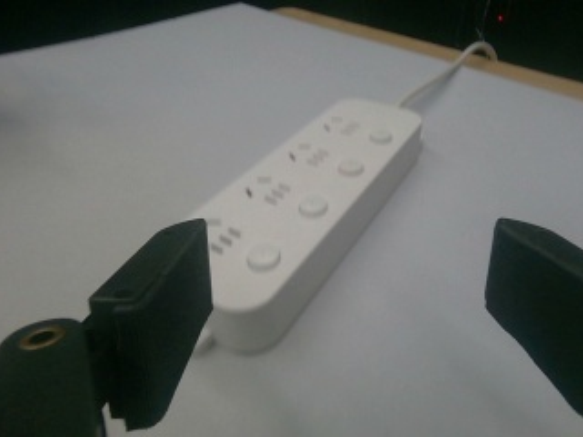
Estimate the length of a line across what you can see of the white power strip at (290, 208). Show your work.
Real span ~ 7.3 cm
Edge pixels: (245, 173), (346, 251)
Span in the image = sqrt((346 - 245)**2 + (251 - 173)**2) = 128 px
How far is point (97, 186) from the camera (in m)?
0.28
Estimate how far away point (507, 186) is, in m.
0.27
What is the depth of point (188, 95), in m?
0.39
